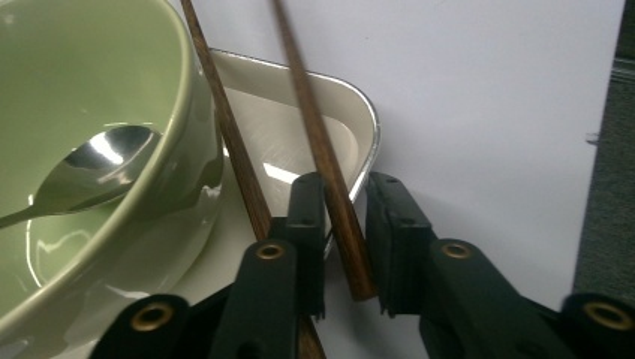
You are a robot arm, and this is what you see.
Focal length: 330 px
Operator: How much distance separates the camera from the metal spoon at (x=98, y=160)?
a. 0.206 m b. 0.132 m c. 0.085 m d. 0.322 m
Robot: b
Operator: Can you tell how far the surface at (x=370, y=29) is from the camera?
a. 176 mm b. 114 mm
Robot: a
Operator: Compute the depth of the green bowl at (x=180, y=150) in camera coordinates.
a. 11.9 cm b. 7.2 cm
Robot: b
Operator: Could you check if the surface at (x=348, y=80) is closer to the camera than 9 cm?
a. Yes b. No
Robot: b
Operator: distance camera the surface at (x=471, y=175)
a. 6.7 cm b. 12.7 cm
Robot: b
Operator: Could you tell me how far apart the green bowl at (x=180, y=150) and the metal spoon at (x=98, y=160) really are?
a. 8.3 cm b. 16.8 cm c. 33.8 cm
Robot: a
